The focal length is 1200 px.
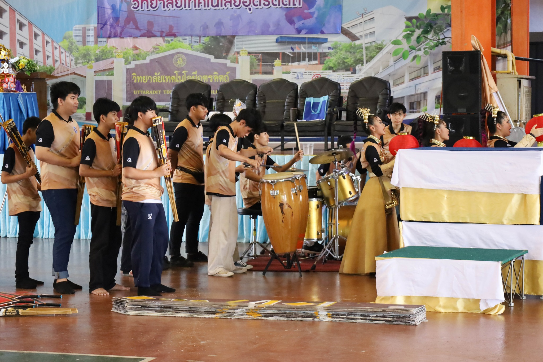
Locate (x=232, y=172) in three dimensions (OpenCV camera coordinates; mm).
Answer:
(-337, -74, 10465)

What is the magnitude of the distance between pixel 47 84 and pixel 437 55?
26.4 feet

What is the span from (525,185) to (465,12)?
7780 mm

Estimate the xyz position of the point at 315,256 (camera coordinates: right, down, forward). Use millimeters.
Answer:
(469, 799, 12730)

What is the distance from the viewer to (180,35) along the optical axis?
919 inches

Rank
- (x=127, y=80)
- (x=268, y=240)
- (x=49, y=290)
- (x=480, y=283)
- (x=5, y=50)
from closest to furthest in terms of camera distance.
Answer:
1. (x=480, y=283)
2. (x=49, y=290)
3. (x=268, y=240)
4. (x=5, y=50)
5. (x=127, y=80)

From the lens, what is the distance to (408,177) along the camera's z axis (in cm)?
860

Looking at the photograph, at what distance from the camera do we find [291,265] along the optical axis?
11119 millimetres

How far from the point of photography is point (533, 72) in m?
22.6

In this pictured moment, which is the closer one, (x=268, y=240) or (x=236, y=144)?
(x=236, y=144)

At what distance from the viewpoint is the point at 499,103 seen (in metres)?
13.1

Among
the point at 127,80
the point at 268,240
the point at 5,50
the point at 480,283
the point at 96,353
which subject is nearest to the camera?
the point at 96,353

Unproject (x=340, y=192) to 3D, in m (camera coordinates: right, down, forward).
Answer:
(0.66, 0.11, 11.52)

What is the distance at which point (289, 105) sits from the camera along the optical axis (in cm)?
1930

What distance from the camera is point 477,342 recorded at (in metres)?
6.02

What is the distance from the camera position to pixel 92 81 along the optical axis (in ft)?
78.6

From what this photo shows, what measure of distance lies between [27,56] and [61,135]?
1571cm

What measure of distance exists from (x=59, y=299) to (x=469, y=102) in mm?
4960

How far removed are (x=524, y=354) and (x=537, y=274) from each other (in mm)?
2609

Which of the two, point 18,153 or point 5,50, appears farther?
point 5,50

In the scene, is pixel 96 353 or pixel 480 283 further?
pixel 480 283

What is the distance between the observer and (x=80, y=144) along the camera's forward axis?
363 inches

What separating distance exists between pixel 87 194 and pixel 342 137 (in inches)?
150
